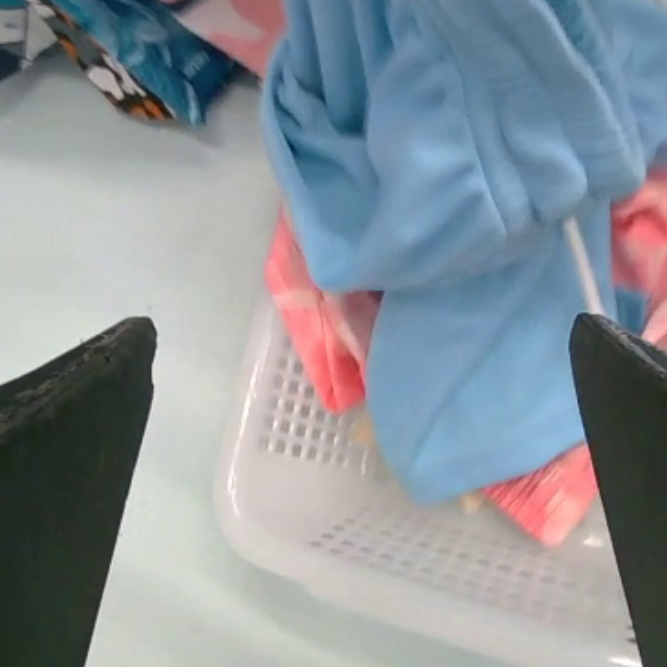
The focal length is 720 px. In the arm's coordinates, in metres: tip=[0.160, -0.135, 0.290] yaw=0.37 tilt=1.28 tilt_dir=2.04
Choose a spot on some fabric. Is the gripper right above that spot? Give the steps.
Fabric: at (452, 95)
Going straight down, the gripper lands at: (517, 446)
Error right in the picture ~ 0.012 m (measured in the arm's xy plane; from this camera angle, the point appears left of the landing spot)
Error up in the picture ~ 0.087 m
Picture right, in the arm's axes = (cos(yaw), sin(yaw)) = (cos(0.37), sin(0.37)) = (0.932, 0.362)
Picture up, in the arm's axes = (-sin(yaw), cos(yaw)) = (-0.362, 0.932)
Move = error right * picture right + error up * picture up = 0.012 * (0.932, 0.362) + 0.087 * (-0.362, 0.932) = (-0.020, 0.085) m
New position = tip + move = (0.160, -0.135) + (-0.020, 0.085) = (0.140, -0.050) m
Distance to move = sqrt((-0.020)**2 + 0.085**2) = 0.087 m
Lined up (within 0.02 m)? 0.087 >= 0.02, so no
